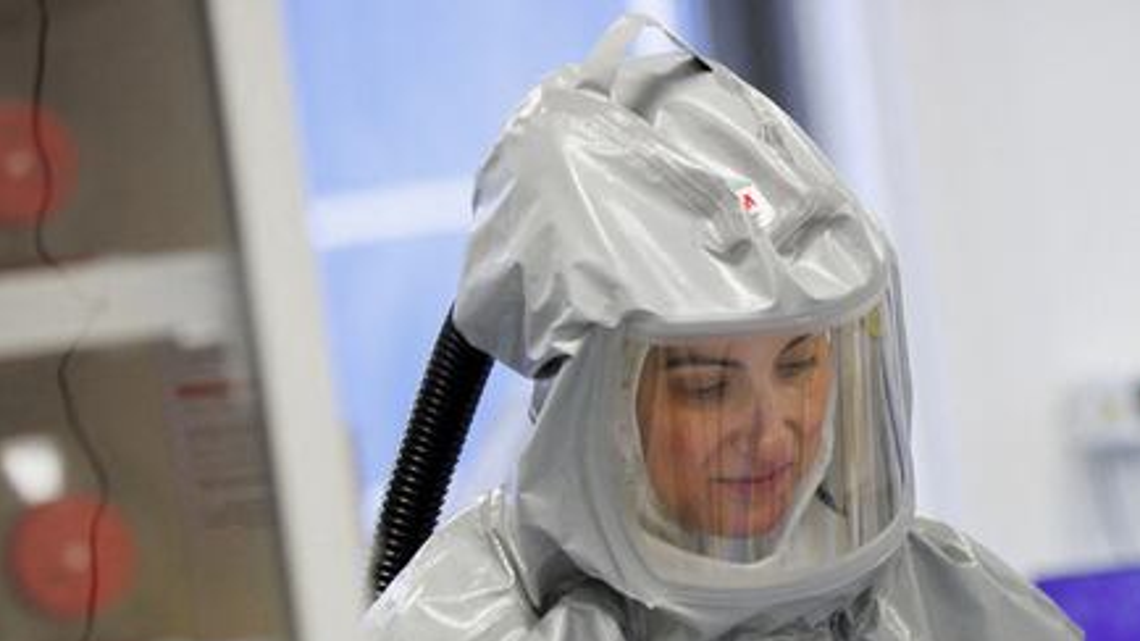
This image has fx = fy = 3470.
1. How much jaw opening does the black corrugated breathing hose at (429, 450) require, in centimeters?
4.0 cm
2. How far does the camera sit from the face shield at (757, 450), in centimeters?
219.6 cm
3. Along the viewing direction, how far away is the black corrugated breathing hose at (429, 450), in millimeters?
2409 mm
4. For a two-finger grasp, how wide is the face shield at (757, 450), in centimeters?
18.9 cm
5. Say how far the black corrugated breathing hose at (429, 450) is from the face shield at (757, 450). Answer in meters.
0.315 m
